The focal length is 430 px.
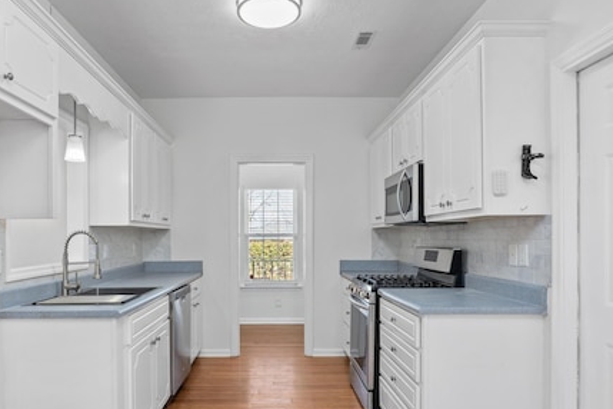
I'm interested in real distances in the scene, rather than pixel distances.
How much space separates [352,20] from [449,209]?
57.5 inches

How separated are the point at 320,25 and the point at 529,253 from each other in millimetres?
2009

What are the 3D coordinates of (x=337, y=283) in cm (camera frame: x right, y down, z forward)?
(32, 84, 455)

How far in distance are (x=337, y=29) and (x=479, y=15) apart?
3.02 ft

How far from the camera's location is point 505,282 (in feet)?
8.44

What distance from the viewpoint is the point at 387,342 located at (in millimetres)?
2780

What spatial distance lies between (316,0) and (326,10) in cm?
15

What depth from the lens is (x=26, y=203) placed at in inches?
76.8

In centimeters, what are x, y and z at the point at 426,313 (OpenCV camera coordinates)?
(59, 55, 218)

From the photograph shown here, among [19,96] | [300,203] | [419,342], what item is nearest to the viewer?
[19,96]

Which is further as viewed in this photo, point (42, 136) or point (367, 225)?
point (367, 225)

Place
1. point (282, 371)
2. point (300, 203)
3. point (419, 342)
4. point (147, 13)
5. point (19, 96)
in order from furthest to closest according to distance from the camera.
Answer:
1. point (300, 203)
2. point (282, 371)
3. point (147, 13)
4. point (419, 342)
5. point (19, 96)

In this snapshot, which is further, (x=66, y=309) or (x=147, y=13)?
(x=147, y=13)

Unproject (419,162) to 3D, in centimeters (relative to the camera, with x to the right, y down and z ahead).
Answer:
(77, -28, 313)

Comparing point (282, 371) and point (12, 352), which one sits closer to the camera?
point (12, 352)

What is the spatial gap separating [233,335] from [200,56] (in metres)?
2.71

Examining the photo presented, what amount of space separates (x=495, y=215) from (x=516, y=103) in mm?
556

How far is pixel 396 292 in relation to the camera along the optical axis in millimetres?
2753

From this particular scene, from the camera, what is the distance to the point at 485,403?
2173 mm

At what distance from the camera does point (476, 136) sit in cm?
232

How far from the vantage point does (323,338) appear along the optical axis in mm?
4517

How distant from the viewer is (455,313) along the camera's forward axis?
2196 millimetres

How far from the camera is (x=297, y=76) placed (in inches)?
161
